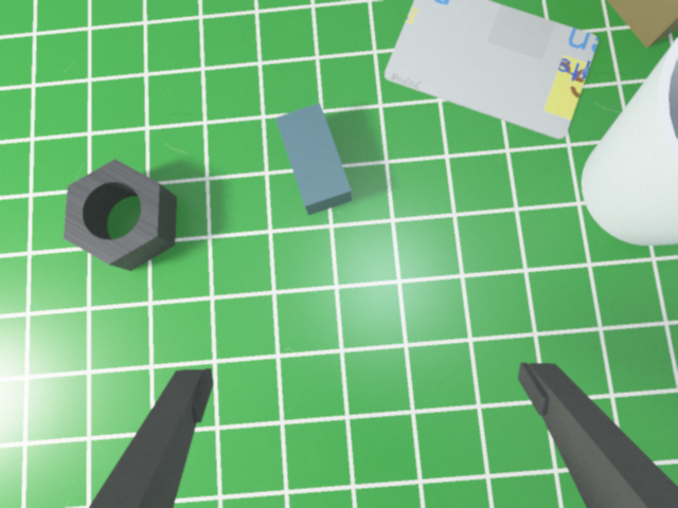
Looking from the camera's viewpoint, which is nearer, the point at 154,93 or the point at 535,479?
the point at 535,479

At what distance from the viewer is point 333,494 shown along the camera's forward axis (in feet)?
0.654

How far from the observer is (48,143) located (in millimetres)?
230

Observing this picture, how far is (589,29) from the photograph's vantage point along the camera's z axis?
22.9 centimetres

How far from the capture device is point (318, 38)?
234mm

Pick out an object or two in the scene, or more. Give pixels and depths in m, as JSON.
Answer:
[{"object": "block", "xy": [314, 159], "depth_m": 0.208}, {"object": "nut", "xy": [97, 207], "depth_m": 0.213}, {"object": "card", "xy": [494, 61], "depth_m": 0.227}]

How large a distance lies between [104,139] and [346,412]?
16.5 cm

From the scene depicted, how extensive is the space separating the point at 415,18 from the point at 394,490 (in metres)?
0.209

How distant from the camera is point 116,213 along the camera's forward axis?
0.223 m

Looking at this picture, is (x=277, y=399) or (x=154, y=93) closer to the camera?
(x=277, y=399)

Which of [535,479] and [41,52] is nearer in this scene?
[535,479]

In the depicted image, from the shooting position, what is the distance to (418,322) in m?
0.210

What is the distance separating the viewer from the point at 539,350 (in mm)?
206

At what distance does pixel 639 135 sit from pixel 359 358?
129mm

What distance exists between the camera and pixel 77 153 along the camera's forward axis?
0.749 ft

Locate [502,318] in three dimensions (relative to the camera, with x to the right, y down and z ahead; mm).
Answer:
(69, 27, 209)

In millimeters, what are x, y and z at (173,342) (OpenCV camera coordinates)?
(-71, 38, 212)

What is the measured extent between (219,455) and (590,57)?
0.239 meters
